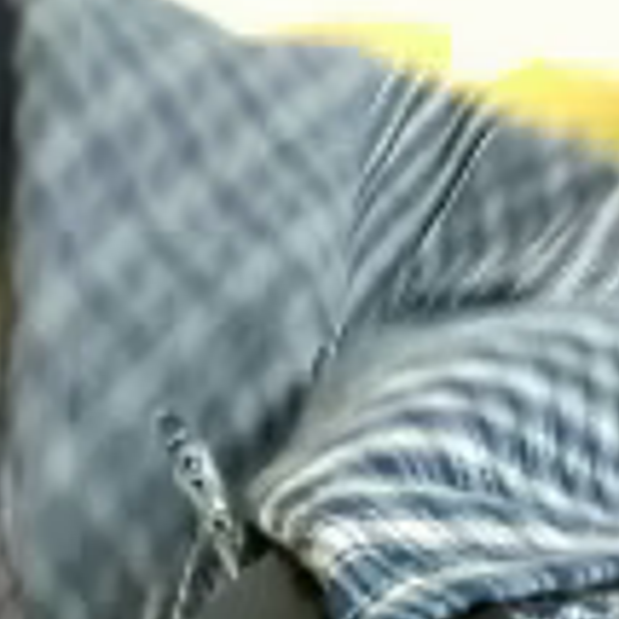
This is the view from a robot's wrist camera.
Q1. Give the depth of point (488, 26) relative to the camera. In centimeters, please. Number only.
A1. 45.3

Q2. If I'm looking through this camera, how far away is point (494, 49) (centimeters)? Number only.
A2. 45.5

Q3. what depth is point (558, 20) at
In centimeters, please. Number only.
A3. 46.5

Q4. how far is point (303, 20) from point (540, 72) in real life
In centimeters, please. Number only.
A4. 8.9

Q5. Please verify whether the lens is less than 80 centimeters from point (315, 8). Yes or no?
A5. Yes.

